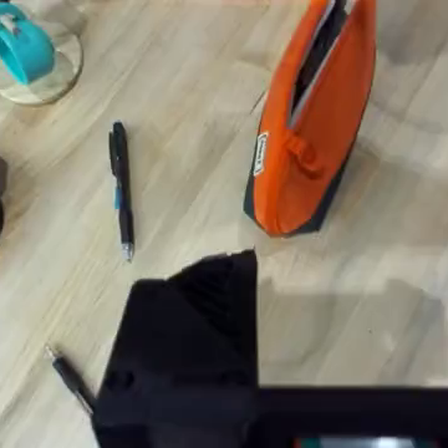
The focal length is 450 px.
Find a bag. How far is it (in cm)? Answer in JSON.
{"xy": [314, 118], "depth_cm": 35.8}
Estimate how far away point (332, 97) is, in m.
0.364
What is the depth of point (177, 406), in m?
0.112
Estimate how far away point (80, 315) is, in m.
0.427
